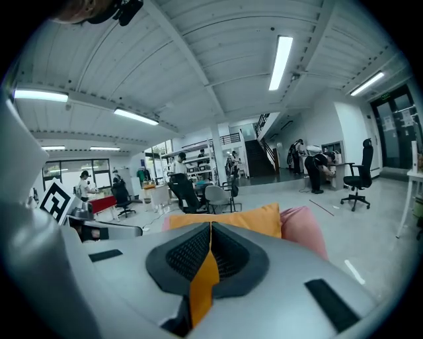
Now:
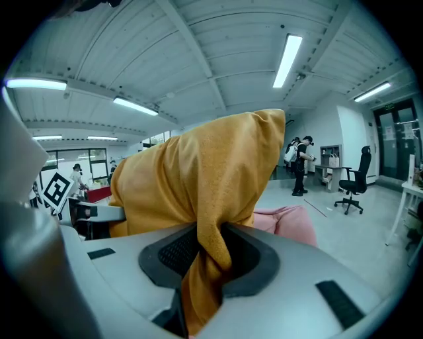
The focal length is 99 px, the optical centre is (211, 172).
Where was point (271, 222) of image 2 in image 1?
[276, 225]
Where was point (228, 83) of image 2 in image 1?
[225, 90]
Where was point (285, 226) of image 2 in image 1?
[290, 228]
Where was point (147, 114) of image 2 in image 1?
[147, 124]
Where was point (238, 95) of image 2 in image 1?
[235, 100]
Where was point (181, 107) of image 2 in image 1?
[181, 116]
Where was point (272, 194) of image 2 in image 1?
[277, 197]
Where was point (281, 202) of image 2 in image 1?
[287, 205]
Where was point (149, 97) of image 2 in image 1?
[149, 107]
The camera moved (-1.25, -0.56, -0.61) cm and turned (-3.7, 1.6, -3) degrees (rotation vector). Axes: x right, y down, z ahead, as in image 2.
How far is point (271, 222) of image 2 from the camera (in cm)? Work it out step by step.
Match in image 1: (276, 225)
Lens distortion: too large to triangulate
Estimated depth ~ 33.2 cm
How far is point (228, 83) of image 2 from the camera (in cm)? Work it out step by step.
Match in image 1: (225, 90)
Lens distortion: too large to triangulate
Estimated depth ~ 187.4 cm
